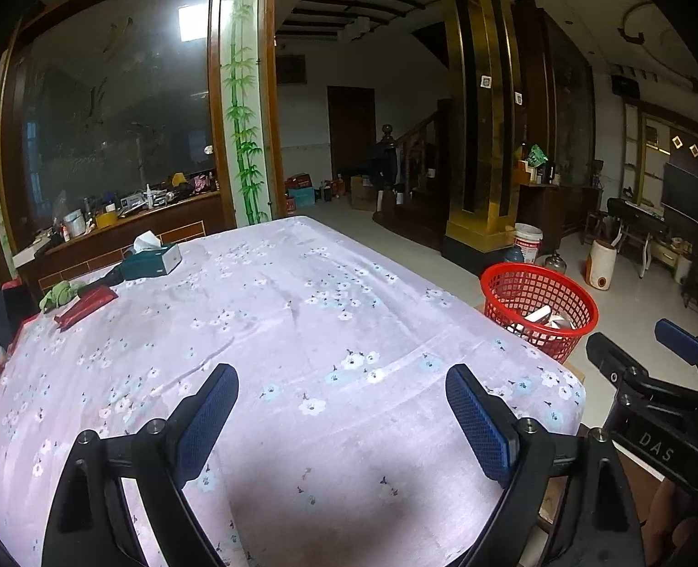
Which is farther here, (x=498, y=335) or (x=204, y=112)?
(x=204, y=112)

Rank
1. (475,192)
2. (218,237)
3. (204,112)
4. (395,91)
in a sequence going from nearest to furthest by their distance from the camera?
1. (218,237)
2. (204,112)
3. (475,192)
4. (395,91)

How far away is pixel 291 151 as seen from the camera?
423.9 centimetres

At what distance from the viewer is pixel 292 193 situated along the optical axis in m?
4.149

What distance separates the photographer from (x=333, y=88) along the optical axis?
13.194 ft

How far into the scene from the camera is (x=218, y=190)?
107.7cm

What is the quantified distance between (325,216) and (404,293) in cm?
335.1

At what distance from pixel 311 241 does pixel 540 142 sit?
2765 millimetres

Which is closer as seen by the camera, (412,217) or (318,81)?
(412,217)

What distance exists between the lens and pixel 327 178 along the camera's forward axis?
15.387 feet

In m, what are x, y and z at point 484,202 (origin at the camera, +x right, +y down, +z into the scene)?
(0.999, -0.600, 1.837)

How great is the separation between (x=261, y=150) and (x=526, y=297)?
4.121ft

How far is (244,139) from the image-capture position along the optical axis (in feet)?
3.752

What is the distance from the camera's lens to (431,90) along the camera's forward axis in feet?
14.373

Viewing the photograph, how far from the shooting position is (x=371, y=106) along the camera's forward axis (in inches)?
173.79

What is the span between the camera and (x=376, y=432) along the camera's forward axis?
0.217 meters

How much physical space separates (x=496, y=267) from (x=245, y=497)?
1.484 feet

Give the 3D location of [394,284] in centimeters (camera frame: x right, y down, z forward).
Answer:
(7.2, 0.2, 43.8)

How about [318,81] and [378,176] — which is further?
[318,81]

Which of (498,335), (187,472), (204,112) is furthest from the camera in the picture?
(204,112)

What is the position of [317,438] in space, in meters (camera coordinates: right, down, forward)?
(-0.026, 0.133, 0.215)

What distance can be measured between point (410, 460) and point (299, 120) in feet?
16.047

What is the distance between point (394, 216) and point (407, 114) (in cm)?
286.8
